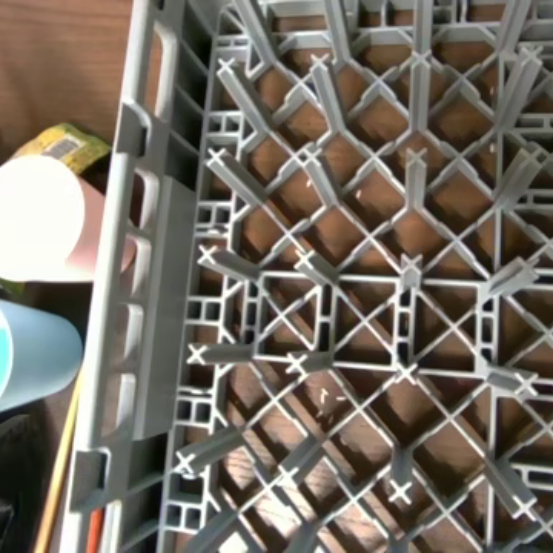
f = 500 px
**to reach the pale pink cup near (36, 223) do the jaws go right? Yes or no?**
No

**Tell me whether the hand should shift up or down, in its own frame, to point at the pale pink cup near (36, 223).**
Down

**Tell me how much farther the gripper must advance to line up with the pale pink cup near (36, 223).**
Roughly 0.208 m

